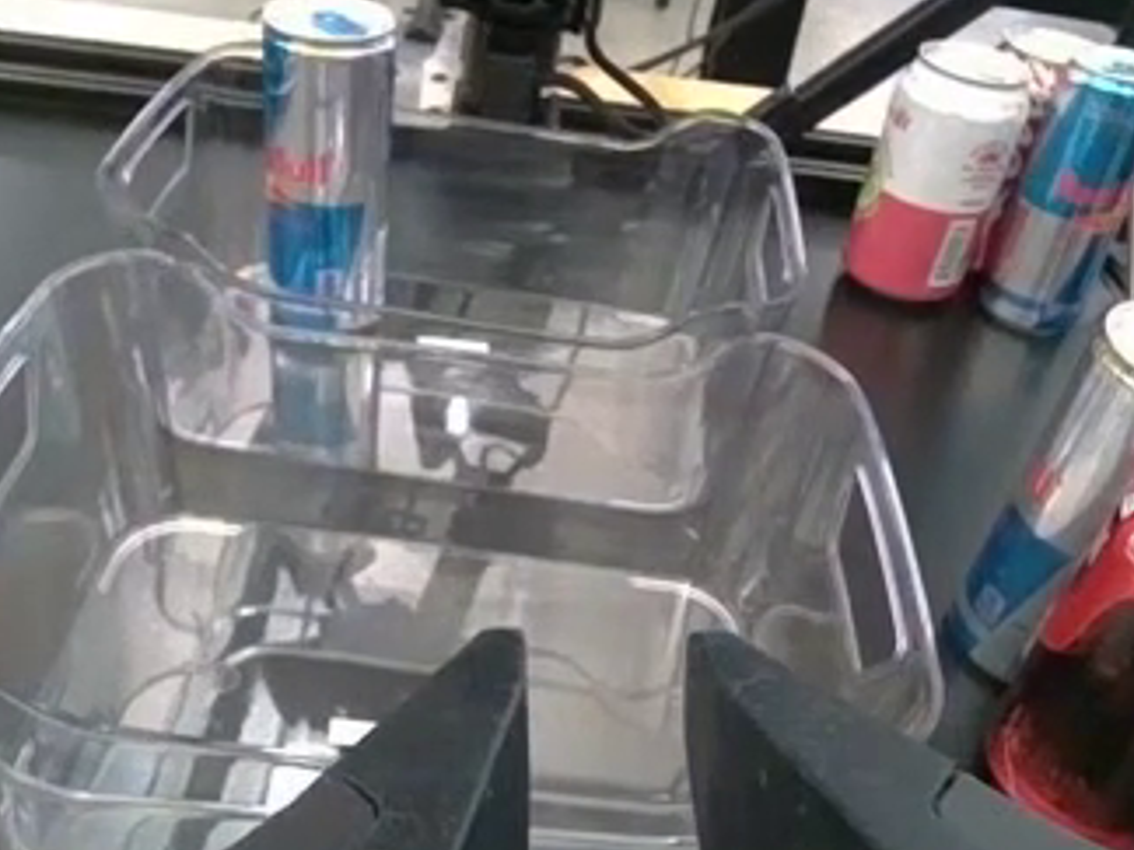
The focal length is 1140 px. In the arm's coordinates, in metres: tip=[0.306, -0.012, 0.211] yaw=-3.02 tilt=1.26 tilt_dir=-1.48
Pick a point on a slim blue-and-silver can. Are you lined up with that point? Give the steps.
Slim blue-and-silver can: at (327, 152)
Where the gripper would land if it went straight down: below the picture
Offset right in the picture ≈ -0.082 m
Offset up in the picture ≈ 0.371 m
Picture right, in the arm's axes = (cos(yaw), sin(yaw)) = (cos(-3.02), sin(-3.02)) = (-0.993, -0.121)
Picture up, in the arm's axes = (-sin(yaw), cos(yaw)) = (0.121, -0.993)
Move = offset right * picture right + offset up * picture up = -0.082 * (-0.993, -0.121) + 0.371 * (0.121, -0.993) = (0.126, -0.358) m
Goal = tip + move = (0.306, -0.012) + (0.126, -0.358) = (0.432, -0.370) m
Distance to move = sqrt(0.126^2 + (-0.358)^2) = 0.380 m
Lined up (within 0.02 m)? 0.380 >= 0.02, so no
